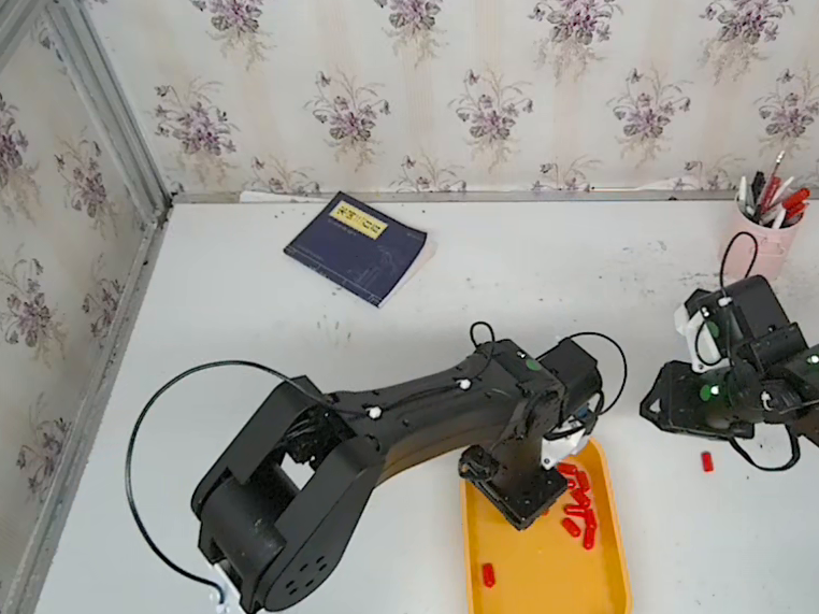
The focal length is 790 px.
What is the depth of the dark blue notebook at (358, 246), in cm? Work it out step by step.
True size ≈ 12.8 cm
Opposite edges: (336, 283), (379, 209)
Size in the image = sqrt((379 - 336)^2 + (283 - 209)^2) = 86 px
Depth = focal length * true size / size in the image = 790 * 12.8 / 86 = 117.6 cm
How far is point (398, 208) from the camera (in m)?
1.217
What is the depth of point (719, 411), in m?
0.726
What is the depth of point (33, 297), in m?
0.959
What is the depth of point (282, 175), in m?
1.242
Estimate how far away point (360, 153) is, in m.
1.212
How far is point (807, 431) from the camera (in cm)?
61.2
